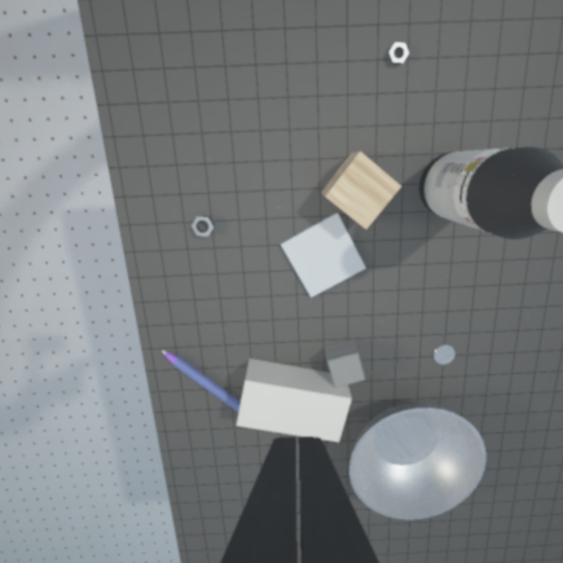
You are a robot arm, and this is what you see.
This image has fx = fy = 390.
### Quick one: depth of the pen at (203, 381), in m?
~0.379 m

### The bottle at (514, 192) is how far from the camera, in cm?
~20.7 cm

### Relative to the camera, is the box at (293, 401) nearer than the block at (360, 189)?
No

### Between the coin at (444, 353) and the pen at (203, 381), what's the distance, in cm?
~23.5 cm

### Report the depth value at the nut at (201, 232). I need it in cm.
~34.1 cm

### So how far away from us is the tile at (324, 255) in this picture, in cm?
~34.5 cm

